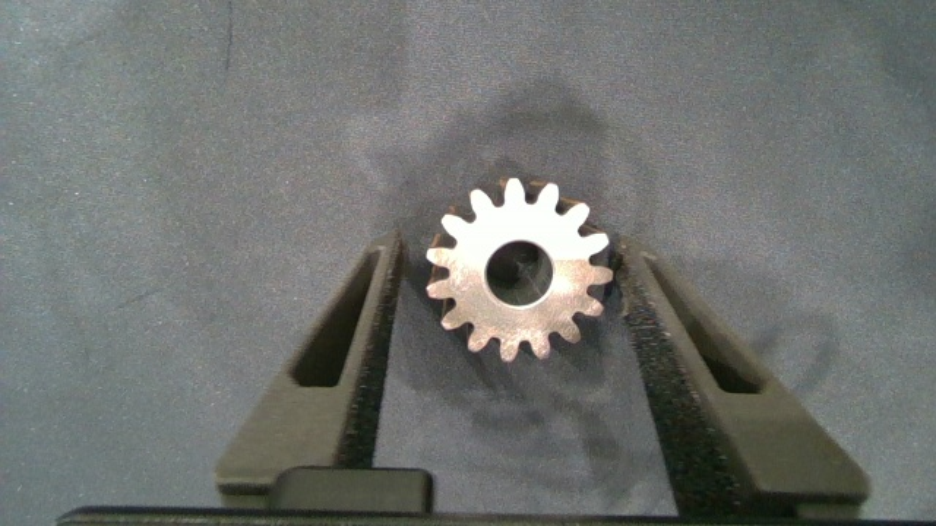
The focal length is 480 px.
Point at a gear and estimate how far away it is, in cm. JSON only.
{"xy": [515, 314], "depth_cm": 11.3}
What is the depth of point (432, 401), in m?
0.136
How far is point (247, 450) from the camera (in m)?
0.067
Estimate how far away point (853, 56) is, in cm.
12.0
